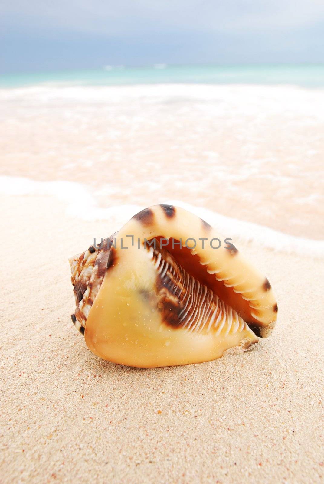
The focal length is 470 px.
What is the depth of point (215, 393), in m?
0.357
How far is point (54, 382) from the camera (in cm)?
36.5
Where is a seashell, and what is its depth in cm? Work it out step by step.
Position in the image: (168, 292)
Edge pixels: (73, 285), (275, 302)
Size in pixels = sqrt((275 - 73)**2 + (302 - 285)**2) = 203 px
Physical size ~ 15.5 cm
Distance from the camera = focal length * physical size / size in pixels = 470 * 15.5 / 203 = 35.9 cm
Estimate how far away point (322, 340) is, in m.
0.418
